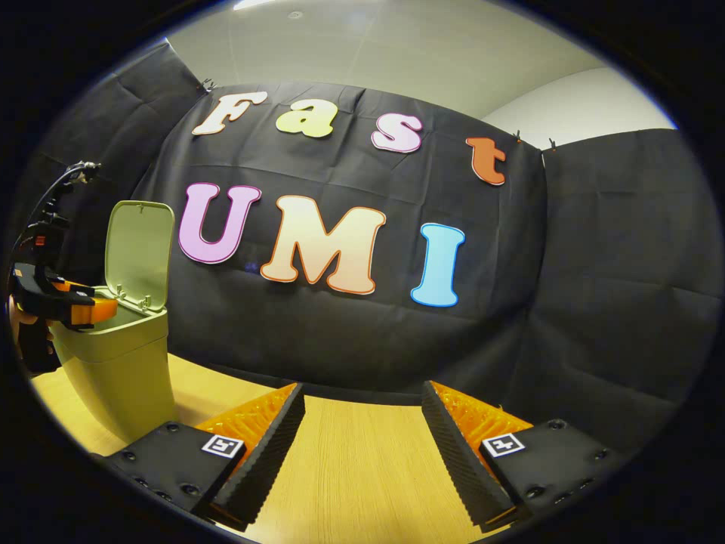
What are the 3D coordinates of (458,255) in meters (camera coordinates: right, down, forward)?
(0.337, -0.071, 0.829)

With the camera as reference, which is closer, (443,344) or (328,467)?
(328,467)

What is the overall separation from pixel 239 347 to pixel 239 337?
0.144 feet

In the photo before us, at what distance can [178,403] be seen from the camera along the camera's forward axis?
0.422 metres

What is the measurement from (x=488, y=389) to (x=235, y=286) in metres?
1.101

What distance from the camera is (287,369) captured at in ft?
2.460

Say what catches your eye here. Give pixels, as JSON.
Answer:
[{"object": "tabletop", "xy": [350, 483]}]

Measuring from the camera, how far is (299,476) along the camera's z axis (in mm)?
287

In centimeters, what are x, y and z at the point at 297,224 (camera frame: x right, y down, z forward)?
(-20.4, -17.5, 75.6)

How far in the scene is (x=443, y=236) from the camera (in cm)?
81.8

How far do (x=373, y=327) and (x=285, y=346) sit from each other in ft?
0.981

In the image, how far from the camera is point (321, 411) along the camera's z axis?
54.4 centimetres

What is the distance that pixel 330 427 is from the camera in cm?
48.1

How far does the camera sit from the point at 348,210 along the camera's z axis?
0.787 meters

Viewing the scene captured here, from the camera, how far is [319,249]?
76.2cm

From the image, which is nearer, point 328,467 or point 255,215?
point 328,467

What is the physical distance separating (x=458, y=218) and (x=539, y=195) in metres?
0.549
